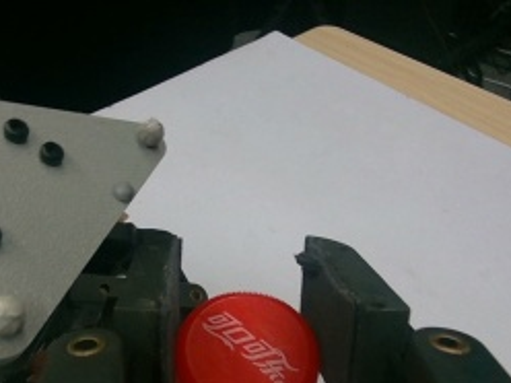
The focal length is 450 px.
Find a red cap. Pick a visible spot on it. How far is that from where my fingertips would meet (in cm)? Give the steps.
Where the fingertips would meet: pixel (238, 272), depth ≈ 11.2 cm
Red cap: pixel (248, 353), depth ≈ 9.3 cm
Forward = object depth − fingertip depth = 9.3 − 11.2 = -1.9 cm
Right of the fingertips ≈ 0.1 cm
Down from the fingertips ≈ 1.6 cm
Total distance = √(forward² + right² + down²) = √((-1.9)² + 0.1² + 1.6²) = 2.5 cm
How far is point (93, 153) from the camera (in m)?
0.072
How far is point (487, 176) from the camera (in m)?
0.374
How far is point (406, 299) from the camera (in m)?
0.306
